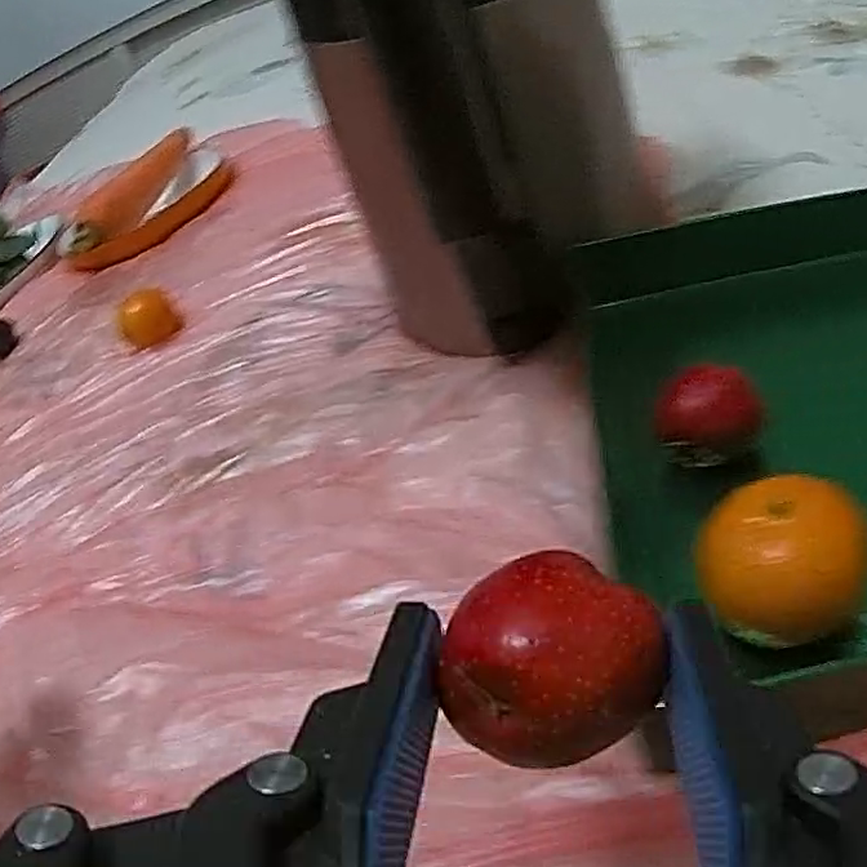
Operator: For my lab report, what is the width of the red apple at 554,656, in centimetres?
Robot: The red apple at 554,656: about 3.1 centimetres.
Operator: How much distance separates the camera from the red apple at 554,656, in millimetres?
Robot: It's about 103 millimetres away.
